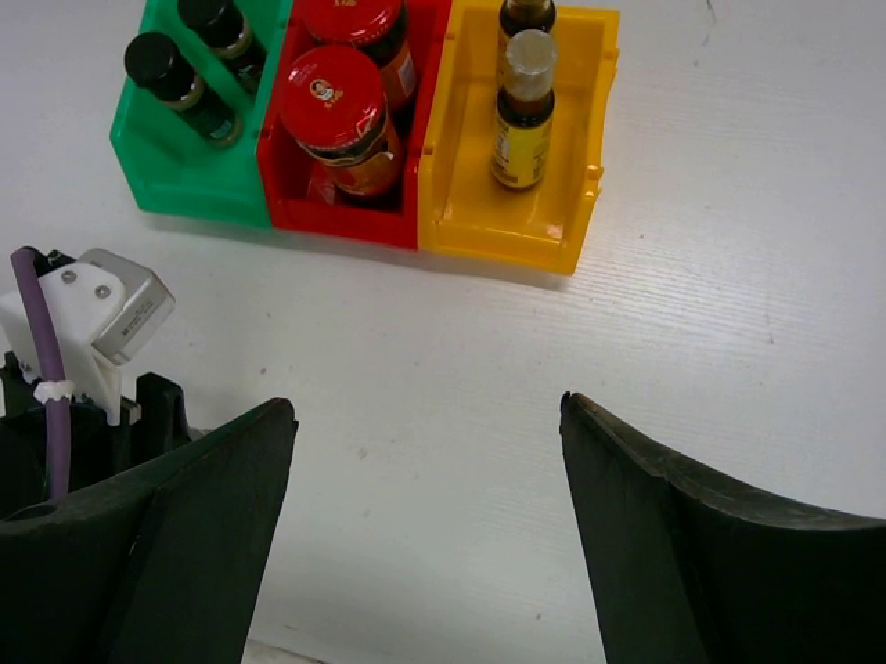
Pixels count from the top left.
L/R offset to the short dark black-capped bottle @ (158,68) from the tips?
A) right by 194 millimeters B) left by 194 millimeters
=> B) left by 194 millimeters
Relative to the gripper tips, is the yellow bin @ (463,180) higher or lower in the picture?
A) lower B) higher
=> B) higher
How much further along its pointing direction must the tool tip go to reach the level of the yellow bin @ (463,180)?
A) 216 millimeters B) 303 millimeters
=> B) 303 millimeters
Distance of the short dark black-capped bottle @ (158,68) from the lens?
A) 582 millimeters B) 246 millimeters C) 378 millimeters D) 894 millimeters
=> C) 378 millimeters
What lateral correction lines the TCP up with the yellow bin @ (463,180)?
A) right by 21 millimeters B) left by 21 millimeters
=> A) right by 21 millimeters
